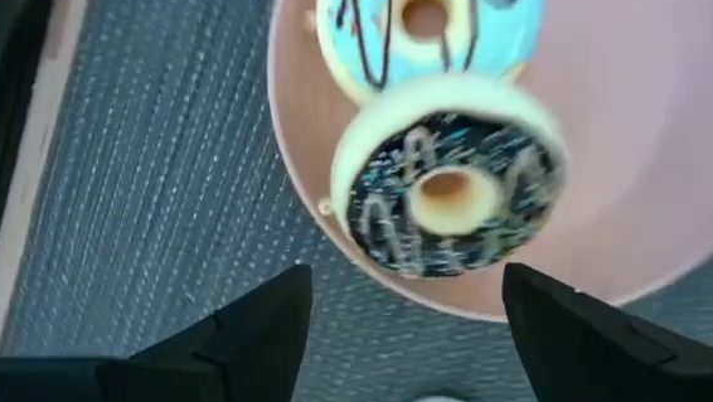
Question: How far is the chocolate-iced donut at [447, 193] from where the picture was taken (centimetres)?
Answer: about 14.4 centimetres

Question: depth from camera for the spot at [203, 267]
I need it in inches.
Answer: about 8.3 inches

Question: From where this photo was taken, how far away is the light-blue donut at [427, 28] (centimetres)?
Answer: about 14.6 centimetres

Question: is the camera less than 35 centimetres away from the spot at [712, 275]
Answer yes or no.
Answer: yes

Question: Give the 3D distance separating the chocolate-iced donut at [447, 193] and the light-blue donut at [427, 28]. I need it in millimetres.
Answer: about 59 millimetres

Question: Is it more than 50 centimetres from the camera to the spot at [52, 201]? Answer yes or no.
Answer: no

